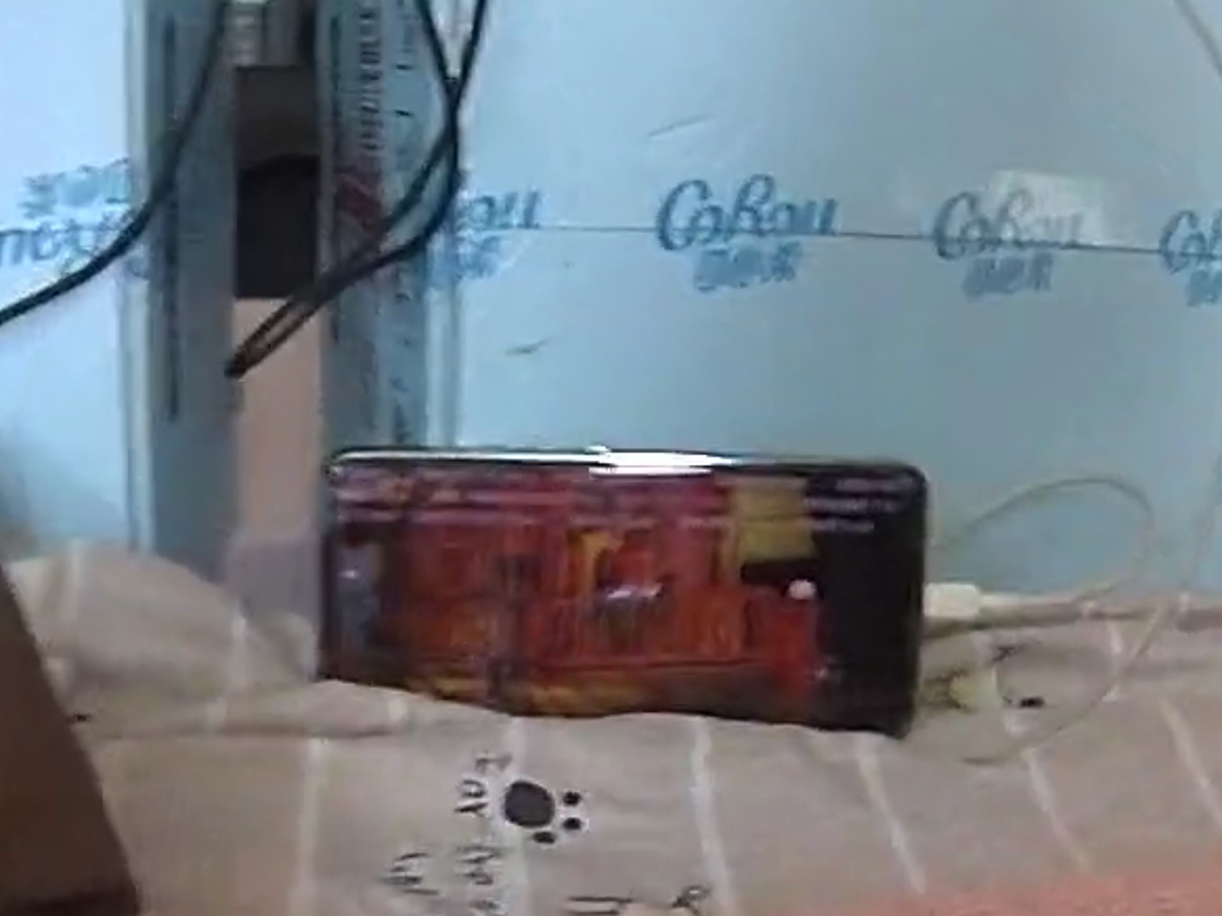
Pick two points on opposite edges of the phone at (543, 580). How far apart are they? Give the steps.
True span ≈ 16.1 cm
Opposite edges: (324, 569), (921, 599)
Apparent span = √((921 - 324)² + (599 - 569)²) = 598 px
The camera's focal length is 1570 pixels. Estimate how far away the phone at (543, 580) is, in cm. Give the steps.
Depth = focal length · true span / apparent span = 1570 · 16.1 / 598 = 42.3 cm
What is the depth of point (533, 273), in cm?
40.9
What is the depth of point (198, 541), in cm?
48.1
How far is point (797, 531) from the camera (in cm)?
41.0
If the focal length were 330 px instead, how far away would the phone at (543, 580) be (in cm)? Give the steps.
Depth = focal length · true span / apparent span = 330 · 16.1 / 598 = 8.9 cm
